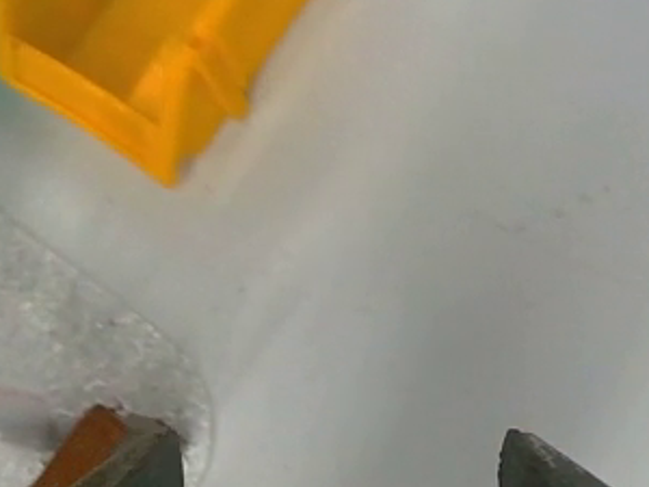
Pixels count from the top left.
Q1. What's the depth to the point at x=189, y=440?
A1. Its depth is about 41.4 centimeters.

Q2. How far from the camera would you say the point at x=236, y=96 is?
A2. It's about 44.2 centimeters away.

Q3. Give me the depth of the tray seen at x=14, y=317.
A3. It's 45.3 centimeters away.

